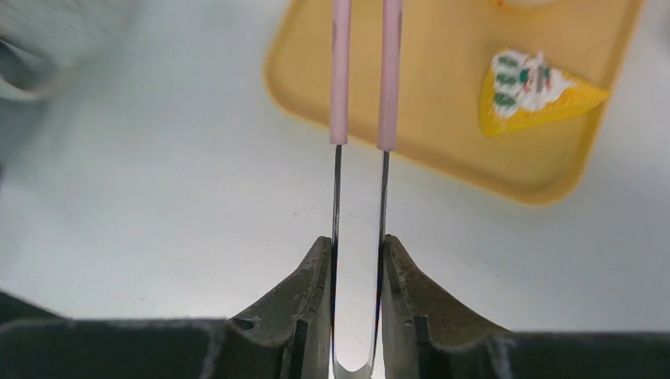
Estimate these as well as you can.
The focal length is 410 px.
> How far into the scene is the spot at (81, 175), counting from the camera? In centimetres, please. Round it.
29 centimetres
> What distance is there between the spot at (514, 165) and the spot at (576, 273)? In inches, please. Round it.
3 inches
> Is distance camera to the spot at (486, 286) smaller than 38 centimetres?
Yes
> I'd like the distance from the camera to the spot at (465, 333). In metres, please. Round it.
0.07 metres
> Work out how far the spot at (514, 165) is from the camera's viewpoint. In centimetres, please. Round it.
26 centimetres
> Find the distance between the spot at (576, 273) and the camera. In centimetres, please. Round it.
25 centimetres
